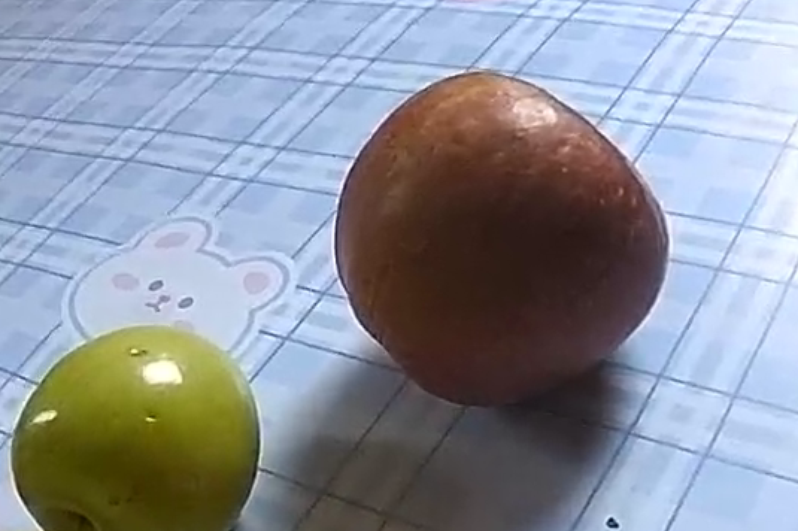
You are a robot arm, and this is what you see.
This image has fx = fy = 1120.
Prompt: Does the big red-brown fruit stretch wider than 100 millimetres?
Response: no

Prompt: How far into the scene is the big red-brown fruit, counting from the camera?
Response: It's 215 millimetres away.

